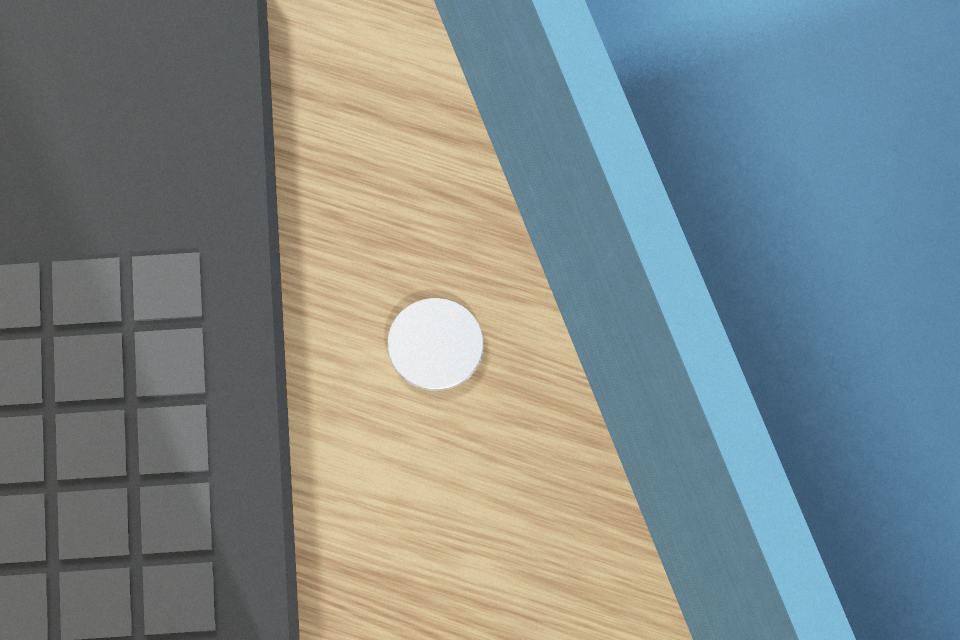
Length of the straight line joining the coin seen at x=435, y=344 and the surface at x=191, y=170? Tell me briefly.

Around 0.072m, point to point.

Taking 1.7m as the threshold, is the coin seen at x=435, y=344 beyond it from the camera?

no

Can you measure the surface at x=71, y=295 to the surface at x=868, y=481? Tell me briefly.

About 0.193m apart.

